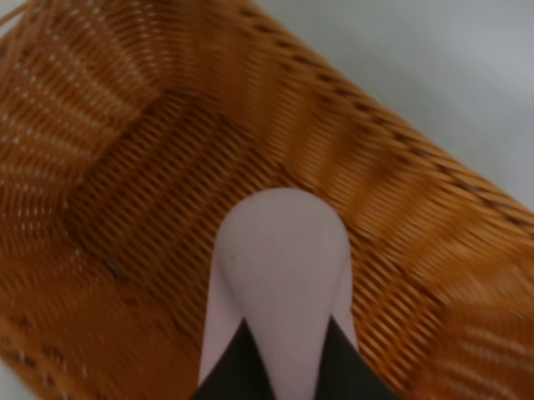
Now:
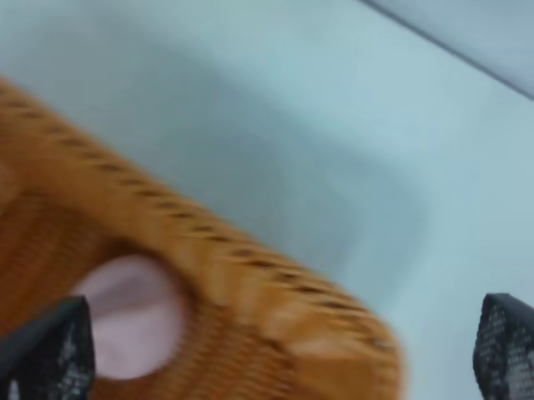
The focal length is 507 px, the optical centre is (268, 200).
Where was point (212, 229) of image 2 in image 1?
[414, 139]
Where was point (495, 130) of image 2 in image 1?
out of view
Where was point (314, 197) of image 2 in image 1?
[480, 140]
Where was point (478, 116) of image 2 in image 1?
out of view
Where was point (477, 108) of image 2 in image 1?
out of view
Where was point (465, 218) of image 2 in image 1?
out of view
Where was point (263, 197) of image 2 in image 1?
[423, 131]
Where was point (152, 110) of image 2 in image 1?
[318, 19]
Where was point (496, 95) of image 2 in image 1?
out of view
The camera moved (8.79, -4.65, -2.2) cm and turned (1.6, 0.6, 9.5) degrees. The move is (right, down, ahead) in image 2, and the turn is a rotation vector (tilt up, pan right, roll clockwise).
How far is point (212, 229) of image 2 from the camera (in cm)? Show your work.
Match in image 1: (414, 139)
Lens distortion: small
Corrected for the turn = (414, 139) rotated by (-1.6, -0.6, -9.5) degrees = (397, 131)
Shift in x = 397 - 212 = 185 px
Pixels from centre = 397 - 268 = 129 px
Depth = (focal length * move right - pixels from centre * move ahead) / shift = (507 * 8.79 - 129 * (-2.2)) / 185 = (4456.53 - (-283.8)) / 185 = 4740.33 / 185 = 25.6 cm
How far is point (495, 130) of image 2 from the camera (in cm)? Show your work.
Match in image 1: out of view, so can't triangulate
Estimated depth: about 34.4 cm
